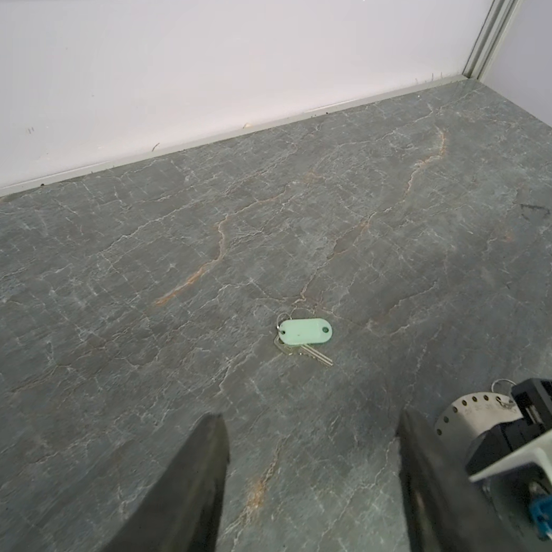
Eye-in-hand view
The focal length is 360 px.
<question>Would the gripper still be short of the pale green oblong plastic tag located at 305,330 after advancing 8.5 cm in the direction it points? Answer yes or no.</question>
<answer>Yes.</answer>
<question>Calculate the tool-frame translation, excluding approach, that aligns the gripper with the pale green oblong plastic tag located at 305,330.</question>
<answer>Right 0.1 cm, down 13.2 cm.</answer>
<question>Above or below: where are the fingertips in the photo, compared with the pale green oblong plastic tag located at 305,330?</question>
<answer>Below.</answer>
